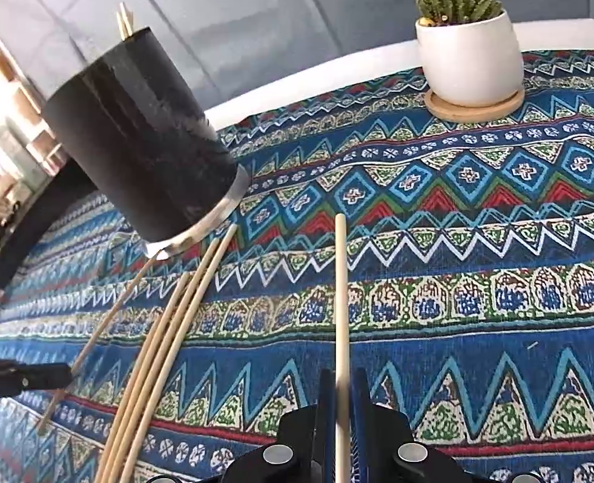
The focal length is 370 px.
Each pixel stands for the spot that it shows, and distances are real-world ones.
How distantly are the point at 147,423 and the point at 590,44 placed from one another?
1.701ft

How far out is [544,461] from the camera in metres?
0.088

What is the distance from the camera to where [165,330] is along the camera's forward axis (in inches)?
9.01

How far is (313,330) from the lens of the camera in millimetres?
174

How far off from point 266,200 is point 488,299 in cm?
18.1

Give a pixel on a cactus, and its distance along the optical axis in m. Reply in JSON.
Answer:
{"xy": [472, 59], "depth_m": 0.210}

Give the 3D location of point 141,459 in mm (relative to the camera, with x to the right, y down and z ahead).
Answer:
(-88, 114, 165)

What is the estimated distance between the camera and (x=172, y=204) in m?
0.273

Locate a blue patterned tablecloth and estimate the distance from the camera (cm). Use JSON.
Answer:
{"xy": [578, 310], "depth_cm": 11.9}

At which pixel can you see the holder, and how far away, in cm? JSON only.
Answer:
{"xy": [142, 140], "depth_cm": 24.2}

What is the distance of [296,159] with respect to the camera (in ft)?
1.011

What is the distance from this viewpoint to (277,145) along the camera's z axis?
0.348m

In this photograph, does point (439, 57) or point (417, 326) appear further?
point (439, 57)

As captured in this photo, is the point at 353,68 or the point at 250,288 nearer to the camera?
the point at 250,288

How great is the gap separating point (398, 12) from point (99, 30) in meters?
0.462

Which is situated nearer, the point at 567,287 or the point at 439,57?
the point at 567,287

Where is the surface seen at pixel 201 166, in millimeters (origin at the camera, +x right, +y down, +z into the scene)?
(-74, -58, 278)

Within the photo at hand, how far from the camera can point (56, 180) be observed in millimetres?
664

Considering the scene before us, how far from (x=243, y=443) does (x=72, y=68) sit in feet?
2.295

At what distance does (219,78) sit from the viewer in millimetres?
521
